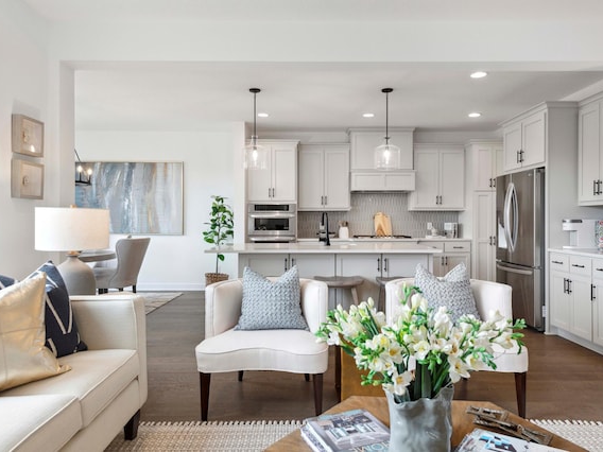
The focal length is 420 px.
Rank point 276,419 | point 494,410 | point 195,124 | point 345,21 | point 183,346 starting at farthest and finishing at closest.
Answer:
point 195,124 → point 183,346 → point 345,21 → point 276,419 → point 494,410

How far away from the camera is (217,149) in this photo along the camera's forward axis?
661cm

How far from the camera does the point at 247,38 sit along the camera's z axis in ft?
10.2

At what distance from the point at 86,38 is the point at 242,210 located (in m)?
3.17

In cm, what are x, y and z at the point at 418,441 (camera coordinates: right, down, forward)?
(32, 58, 113)

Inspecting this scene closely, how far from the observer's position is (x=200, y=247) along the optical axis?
662 cm

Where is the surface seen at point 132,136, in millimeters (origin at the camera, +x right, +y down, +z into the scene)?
(-2628, -1393, 6587)

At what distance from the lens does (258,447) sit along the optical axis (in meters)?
2.10

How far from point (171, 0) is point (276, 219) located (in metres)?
3.71

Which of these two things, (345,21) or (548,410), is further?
(345,21)

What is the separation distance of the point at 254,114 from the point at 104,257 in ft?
8.05

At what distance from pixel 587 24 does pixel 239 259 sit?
3.39 m

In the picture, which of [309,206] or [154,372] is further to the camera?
[309,206]

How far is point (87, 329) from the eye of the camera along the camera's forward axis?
2.15m

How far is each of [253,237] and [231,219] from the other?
1.85 feet

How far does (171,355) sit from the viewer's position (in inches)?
140

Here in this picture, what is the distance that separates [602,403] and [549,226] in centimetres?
217

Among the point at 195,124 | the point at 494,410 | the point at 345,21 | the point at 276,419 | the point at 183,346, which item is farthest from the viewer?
the point at 195,124

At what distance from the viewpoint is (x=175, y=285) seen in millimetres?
6626

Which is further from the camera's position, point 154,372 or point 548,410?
point 154,372

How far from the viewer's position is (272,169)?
6231mm

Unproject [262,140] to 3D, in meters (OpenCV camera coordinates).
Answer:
(-0.57, -1.27, 6.26)

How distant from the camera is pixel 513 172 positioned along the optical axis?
4.91 meters
